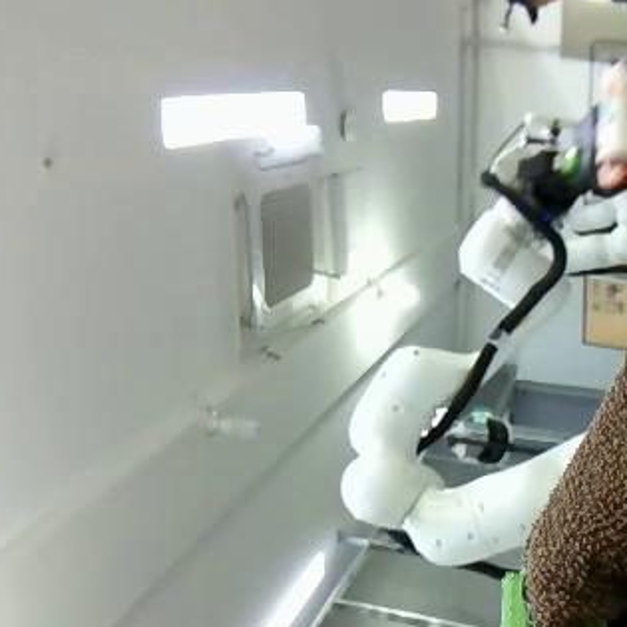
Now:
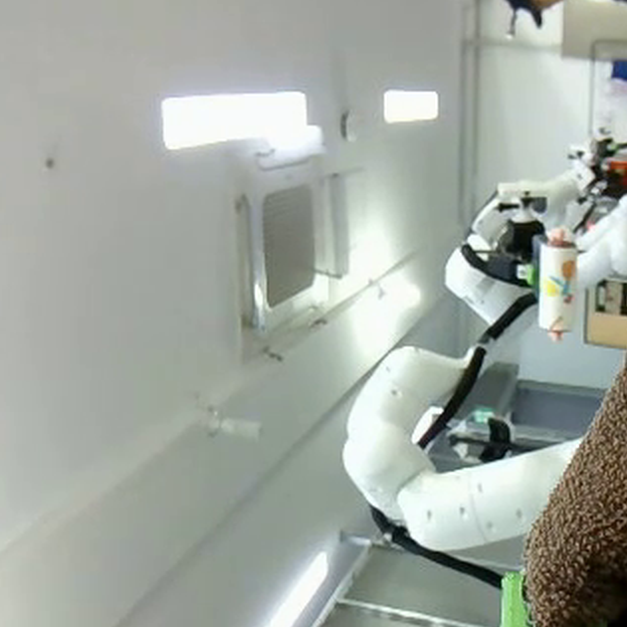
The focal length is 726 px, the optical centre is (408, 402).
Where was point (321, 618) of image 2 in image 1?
[319, 617]
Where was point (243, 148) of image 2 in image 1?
[242, 147]
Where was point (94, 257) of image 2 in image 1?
[93, 257]
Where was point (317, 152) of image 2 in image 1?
[316, 151]
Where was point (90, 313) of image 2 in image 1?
[89, 312]
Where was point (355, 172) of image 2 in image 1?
[354, 171]
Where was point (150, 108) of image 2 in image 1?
[148, 108]
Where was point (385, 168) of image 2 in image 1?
[383, 168]
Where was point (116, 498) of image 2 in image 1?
[114, 498]
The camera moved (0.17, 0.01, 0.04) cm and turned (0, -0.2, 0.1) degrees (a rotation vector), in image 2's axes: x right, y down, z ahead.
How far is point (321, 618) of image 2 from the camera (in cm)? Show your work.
In image 1: (319, 617)
Lens distortion: too large to triangulate
Depth ≈ 391.8 cm
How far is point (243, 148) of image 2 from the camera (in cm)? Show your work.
In image 1: (242, 147)
Lens distortion: too large to triangulate
Depth ≈ 281.2 cm
